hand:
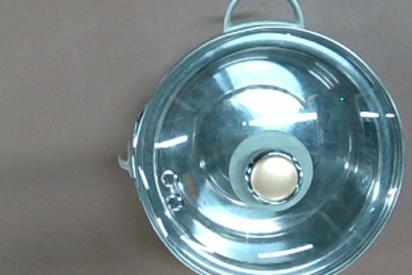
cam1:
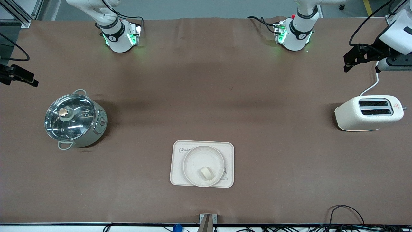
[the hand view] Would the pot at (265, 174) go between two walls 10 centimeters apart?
no
